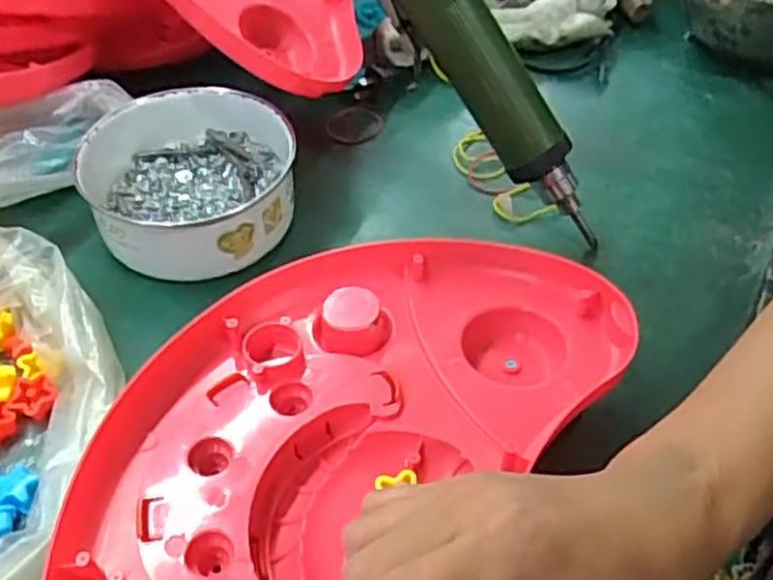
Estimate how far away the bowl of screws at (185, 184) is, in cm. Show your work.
Edges: (74, 180), (294, 180)
Real size: about 15.0 cm
Size in pixels = 294 - 74 = 220 px
Focal length: about 740 px
Distance from the camera = focal length * real size / size in pixels = 740 * 15.0 / 220 = 50.5 cm
